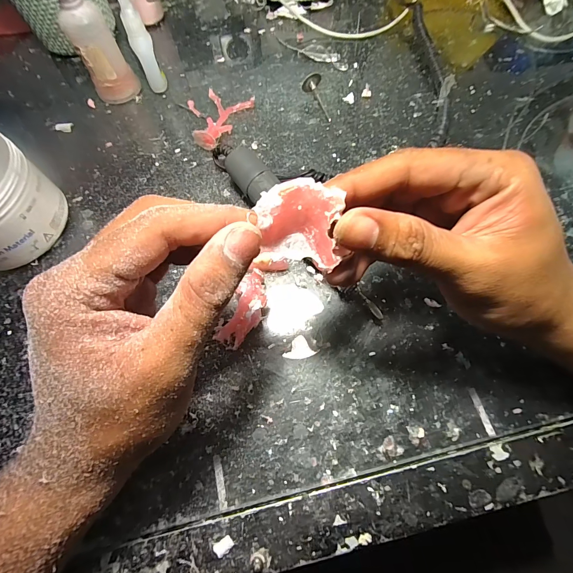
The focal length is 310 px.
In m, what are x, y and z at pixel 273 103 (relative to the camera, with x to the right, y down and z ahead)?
(-0.013, -0.185, 0.315)

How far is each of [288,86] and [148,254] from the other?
0.948 ft

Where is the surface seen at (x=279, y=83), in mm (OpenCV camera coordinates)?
(-8, -211, 325)

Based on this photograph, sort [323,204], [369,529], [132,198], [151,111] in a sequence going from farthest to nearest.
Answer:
[151,111], [132,198], [369,529], [323,204]

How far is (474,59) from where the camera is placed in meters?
0.324

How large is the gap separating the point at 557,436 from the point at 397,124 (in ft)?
0.895

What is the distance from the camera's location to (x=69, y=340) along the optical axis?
109 mm

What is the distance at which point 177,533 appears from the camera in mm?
182

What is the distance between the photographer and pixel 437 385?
204 mm

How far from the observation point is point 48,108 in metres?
0.327

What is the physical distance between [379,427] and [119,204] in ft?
0.891

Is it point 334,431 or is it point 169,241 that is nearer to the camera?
point 169,241

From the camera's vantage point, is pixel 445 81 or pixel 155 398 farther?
pixel 445 81

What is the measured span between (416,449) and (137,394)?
168mm

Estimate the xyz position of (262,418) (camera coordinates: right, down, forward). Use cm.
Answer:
(-1.5, 8.5, 20.1)

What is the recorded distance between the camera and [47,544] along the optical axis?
12.9 cm

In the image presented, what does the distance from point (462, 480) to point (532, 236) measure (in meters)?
0.147

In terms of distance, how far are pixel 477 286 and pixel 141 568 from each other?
0.232 metres

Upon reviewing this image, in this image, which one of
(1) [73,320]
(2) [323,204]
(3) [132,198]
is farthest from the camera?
(3) [132,198]

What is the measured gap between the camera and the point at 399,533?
0.177 metres

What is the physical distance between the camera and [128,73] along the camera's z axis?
0.312m

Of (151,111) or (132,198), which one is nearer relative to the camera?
(132,198)

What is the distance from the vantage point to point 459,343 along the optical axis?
0.706 ft
